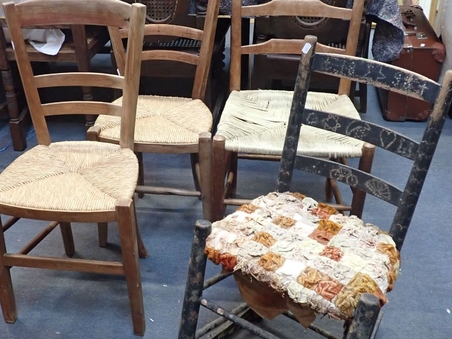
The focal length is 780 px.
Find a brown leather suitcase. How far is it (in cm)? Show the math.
Location: (416, 61)
Edges: (403, 120), (421, 8)
Apparent size = sqrt((421 - 403)^2 + (120 - 8)^2) = 113 px
Real size: about 44.9 cm
Depth = focal length * real size / apparent size = 780 * 44.9 / 113 = 309.9 cm
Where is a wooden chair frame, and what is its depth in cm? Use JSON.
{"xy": [348, 175], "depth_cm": 184.1}
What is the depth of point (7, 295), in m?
2.04
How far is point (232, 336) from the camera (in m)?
2.06
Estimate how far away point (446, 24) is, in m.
3.00
